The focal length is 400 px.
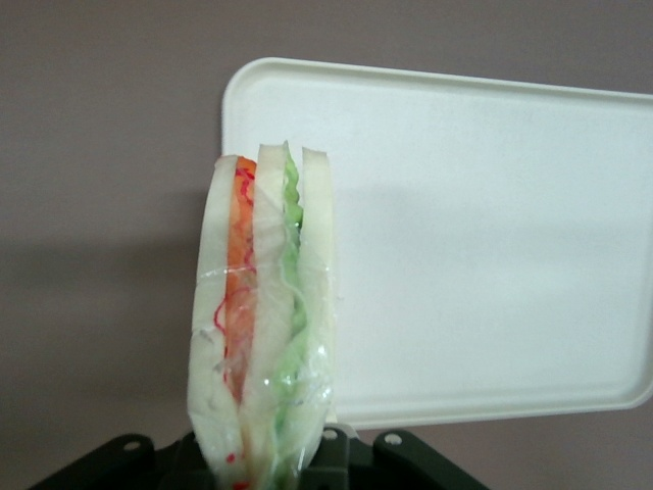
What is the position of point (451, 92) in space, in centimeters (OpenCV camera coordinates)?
(9.1, -11.7, 29.3)

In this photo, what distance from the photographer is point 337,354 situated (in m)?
0.302

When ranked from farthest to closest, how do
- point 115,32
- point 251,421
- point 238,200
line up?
1. point 115,32
2. point 238,200
3. point 251,421

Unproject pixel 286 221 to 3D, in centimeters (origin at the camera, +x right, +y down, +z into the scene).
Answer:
(-1.3, -0.9, 12.0)

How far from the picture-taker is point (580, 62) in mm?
310

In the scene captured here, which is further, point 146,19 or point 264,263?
point 146,19

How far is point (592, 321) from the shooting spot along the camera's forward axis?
0.340 metres

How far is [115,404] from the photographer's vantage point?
0.920 ft

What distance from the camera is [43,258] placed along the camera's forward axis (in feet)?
0.853

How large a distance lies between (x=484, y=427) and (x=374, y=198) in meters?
0.218

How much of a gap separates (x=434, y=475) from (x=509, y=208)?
0.262 metres

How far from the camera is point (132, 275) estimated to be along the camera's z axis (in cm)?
27.1

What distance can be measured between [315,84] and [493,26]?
14.3 cm

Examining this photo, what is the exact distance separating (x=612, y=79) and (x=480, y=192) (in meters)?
0.144

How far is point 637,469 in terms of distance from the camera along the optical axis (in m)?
0.370

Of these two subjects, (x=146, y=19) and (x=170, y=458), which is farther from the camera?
(x=146, y=19)

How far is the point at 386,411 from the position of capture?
31.5 cm

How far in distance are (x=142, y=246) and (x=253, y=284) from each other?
0.193 metres

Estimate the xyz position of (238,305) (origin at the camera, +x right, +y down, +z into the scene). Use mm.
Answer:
(-25, 15, 108)

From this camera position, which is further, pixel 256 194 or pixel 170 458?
pixel 256 194

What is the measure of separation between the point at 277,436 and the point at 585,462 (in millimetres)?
389

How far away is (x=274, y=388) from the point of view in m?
0.099

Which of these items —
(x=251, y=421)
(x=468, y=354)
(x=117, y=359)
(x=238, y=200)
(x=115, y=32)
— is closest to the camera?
(x=251, y=421)
